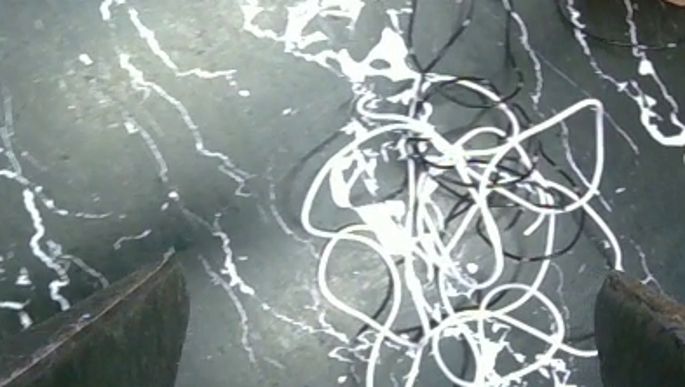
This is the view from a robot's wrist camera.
Estimate the camera's range to the point at (x=429, y=368).
321 mm
What is the distance between the camera and the point at (x=511, y=157)?
325 mm
How far off is the point at (x=68, y=91) from whoever took this picture?
284 mm
